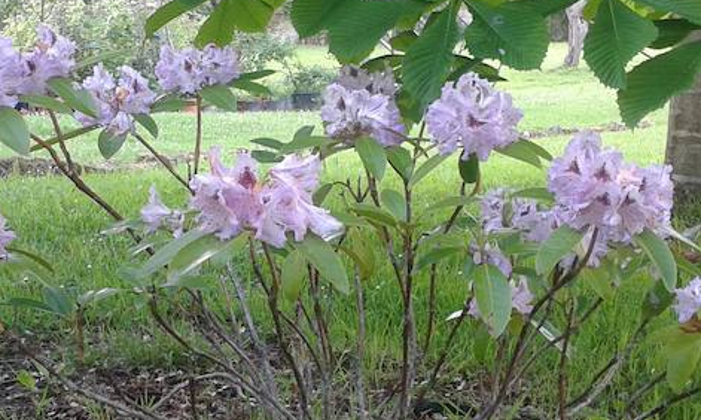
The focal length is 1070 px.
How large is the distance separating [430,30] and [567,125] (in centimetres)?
950

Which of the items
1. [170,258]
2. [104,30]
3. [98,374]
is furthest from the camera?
[104,30]

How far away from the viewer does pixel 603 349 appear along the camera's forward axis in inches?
112

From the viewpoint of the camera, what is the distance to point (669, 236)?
60.1 inches

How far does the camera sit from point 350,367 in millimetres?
2816

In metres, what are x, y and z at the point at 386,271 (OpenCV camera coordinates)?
(0.11, 0.20, 3.47)

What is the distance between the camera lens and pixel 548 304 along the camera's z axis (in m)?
1.91

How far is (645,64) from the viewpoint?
146cm

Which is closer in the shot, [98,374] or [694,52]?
[694,52]

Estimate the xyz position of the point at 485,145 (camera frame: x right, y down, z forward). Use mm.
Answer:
(193, -93, 1536)

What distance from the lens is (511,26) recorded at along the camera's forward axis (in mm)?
1426

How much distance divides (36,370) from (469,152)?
168 cm

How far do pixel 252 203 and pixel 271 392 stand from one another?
804mm

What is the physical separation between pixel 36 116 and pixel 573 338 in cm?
871

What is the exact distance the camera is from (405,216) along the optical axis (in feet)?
5.39

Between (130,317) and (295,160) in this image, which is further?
(130,317)

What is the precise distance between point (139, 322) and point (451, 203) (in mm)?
1744

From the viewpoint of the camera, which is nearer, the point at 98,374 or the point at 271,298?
the point at 271,298

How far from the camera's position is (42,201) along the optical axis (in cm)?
496

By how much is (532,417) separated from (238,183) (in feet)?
4.67

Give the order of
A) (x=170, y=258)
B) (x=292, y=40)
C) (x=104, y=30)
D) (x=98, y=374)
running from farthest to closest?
(x=292, y=40) → (x=104, y=30) → (x=98, y=374) → (x=170, y=258)

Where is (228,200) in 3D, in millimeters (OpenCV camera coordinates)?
(-152, -12, 1324)

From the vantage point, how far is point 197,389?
2662 mm
